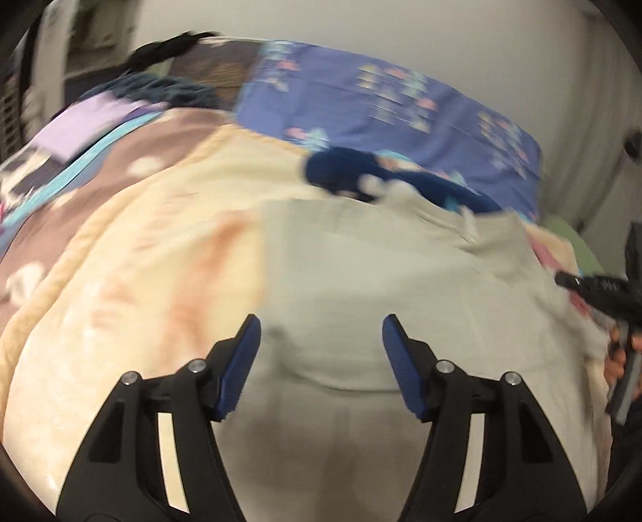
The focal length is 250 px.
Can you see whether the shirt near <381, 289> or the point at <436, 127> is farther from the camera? The point at <436, 127>.
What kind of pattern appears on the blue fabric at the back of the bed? A floral or plant-like pattern
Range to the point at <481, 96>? Roughly 87 cm.
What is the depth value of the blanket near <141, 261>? Roughly 18 cm.
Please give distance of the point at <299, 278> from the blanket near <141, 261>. Roughly 15 cm.
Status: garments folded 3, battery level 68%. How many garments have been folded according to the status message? 3 garments
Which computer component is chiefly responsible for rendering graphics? The graphics processing unit (GPU)
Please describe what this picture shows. A pale garment is spread out on a bed covered with blankets and assorted fabrics, with black gripper jaws in the foreground and part of another gripper held by a hand at the right.
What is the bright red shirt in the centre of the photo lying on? The shirt is pale grey, not red; it lies on a bed.
